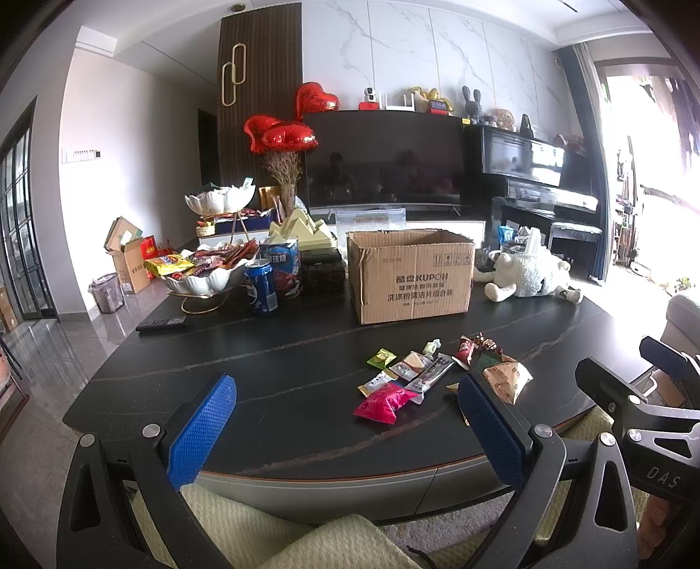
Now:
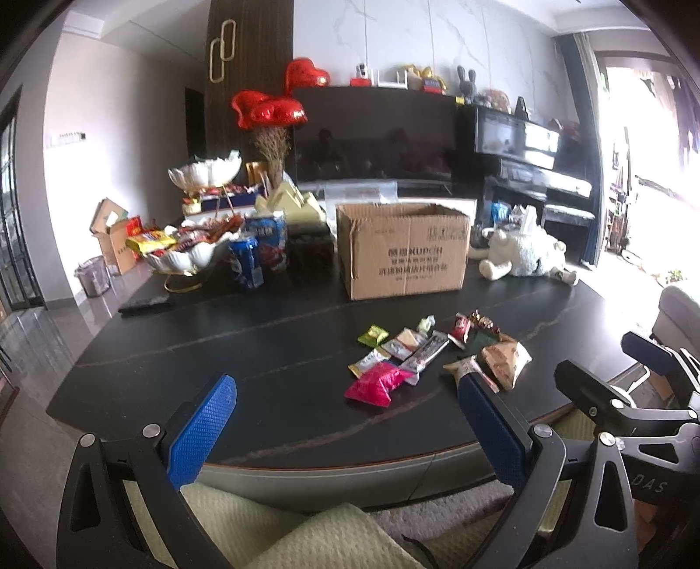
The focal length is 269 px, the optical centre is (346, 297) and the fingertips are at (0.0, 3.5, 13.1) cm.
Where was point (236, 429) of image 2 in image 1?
[250, 443]
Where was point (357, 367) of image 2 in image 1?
[366, 387]
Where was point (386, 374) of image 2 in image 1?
[392, 394]
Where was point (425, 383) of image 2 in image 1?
[430, 402]
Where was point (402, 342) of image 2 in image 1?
[409, 364]
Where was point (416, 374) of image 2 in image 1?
[421, 393]
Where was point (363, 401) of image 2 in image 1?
[371, 419]
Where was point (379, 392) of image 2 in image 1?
[385, 411]
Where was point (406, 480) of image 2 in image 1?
[412, 493]
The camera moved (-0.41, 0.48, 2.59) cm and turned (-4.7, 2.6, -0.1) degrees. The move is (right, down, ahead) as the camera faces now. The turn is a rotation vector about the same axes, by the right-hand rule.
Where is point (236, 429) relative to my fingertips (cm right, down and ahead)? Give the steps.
Match in image 1: (250, 443)
Lens distortion: too large to triangulate
Depth ≈ 26.4 cm
Right of the camera ≈ -12.7 cm
Down from the camera ≈ 15.1 cm
From the fingertips = (right, down, depth) - fingertips = (-12.7, 15.1, 26.4) - (0.0, 3.5, 13.1) = (-12.7, 11.6, 13.3) cm
Between the fingers? no
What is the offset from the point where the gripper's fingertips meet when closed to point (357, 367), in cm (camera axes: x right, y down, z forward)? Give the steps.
Match in image 1: (366, 387)
Lens distortion: small
Corrected for the turn = (366, 387) rotated by (4.7, -2.6, 0.1) degrees = (353, 363)
Shift in x = 353 - 357 = -4 px, too small to triangulate
Depth ≈ 34.5 cm
Right of the camera ≈ 1.4 cm
Down from the camera ≈ 9.2 cm
From the fingertips = (right, down, depth) - fingertips = (1.4, 9.2, 34.5) - (0.0, 3.5, 13.1) = (1.4, 5.7, 21.4) cm
Between the fingers? no
